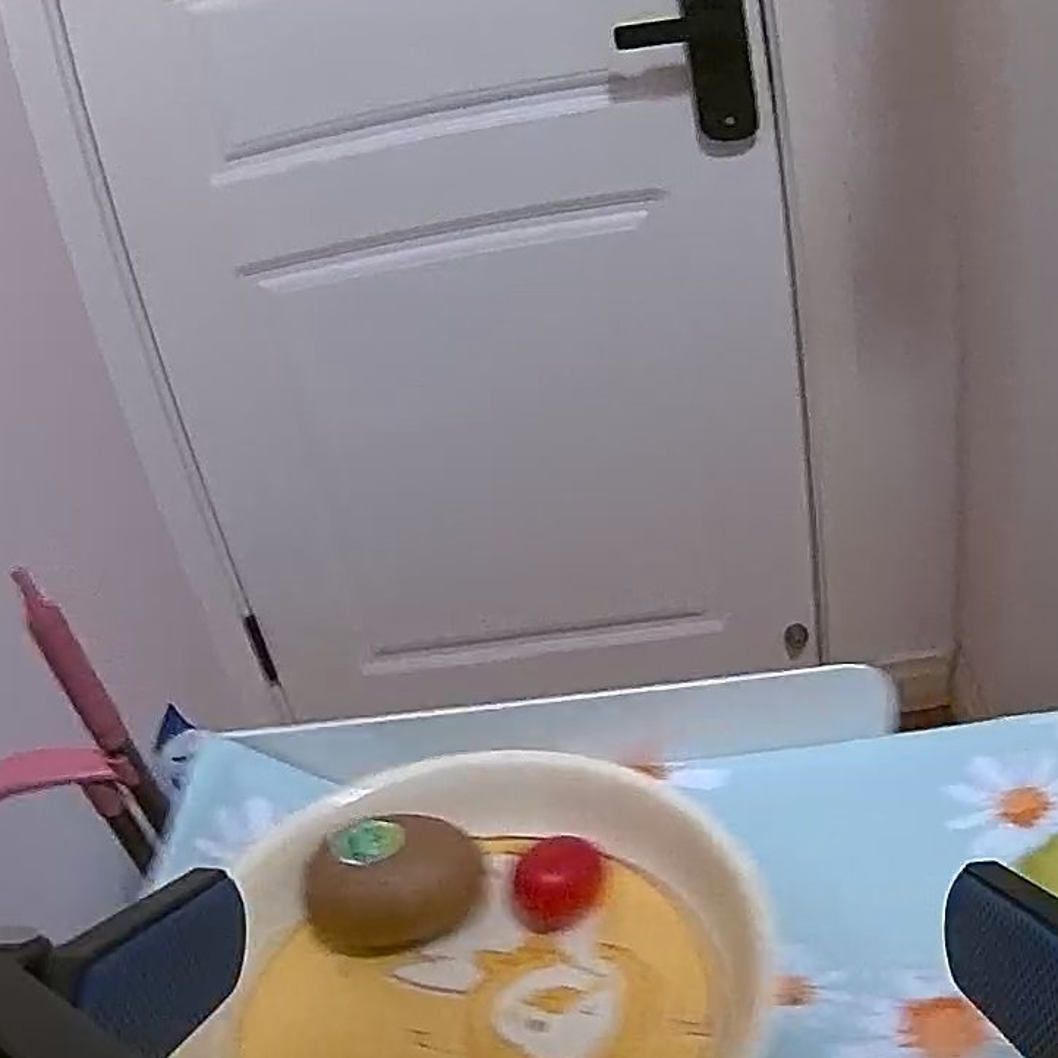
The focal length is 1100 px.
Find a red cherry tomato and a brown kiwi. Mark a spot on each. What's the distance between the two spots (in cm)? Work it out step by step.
Red cherry tomato: at (559, 882), depth ~ 35.6 cm
Brown kiwi: at (393, 882), depth ~ 35.2 cm
Difference across the image ~ 5.5 cm
Depth difference = 35.6 - 35.2 = 0.4 cm
Total distance = sqrt(difference across the image**2 + depth difference**2) = sqrt(5.5**2 + 0.4**2) = 5.5 cm
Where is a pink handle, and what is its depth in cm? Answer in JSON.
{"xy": [68, 670], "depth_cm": 52.3}
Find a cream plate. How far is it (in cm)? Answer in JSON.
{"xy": [727, 860], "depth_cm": 34.2}
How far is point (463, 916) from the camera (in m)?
0.375
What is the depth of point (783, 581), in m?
1.426
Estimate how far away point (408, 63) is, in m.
1.050
